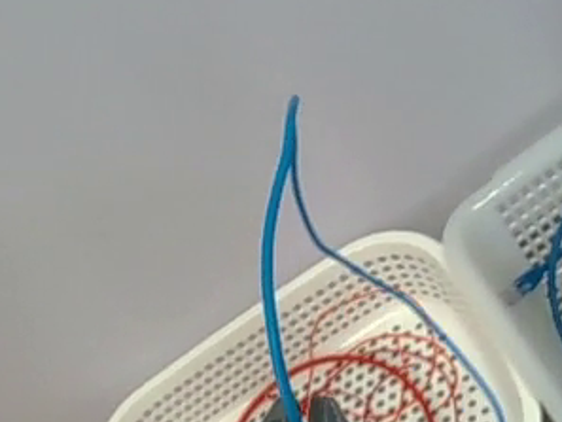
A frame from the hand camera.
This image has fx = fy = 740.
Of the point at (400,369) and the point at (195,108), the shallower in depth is the point at (195,108).
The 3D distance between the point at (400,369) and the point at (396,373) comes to 0.4 centimetres.
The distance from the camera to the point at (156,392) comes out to 63.2 centimetres.
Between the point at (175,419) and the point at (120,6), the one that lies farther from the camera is the point at (175,419).
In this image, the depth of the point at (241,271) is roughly 59.5 centimetres.
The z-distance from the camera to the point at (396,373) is 59.9 centimetres.
